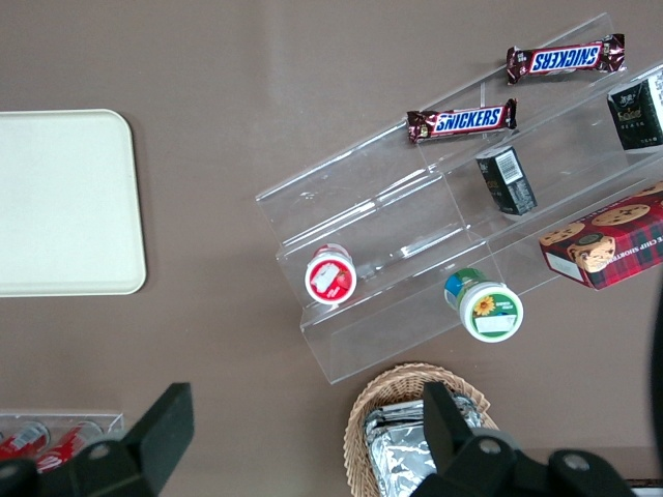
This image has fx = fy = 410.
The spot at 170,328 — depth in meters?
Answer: 0.605 meters
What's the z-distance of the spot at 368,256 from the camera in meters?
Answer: 0.582 meters
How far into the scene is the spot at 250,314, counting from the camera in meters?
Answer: 0.601 meters
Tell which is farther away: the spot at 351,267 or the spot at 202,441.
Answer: The spot at 202,441
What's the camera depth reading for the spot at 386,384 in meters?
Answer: 0.583 meters
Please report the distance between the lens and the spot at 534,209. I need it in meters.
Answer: 0.450 meters
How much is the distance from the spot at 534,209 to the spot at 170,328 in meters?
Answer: 0.511 meters
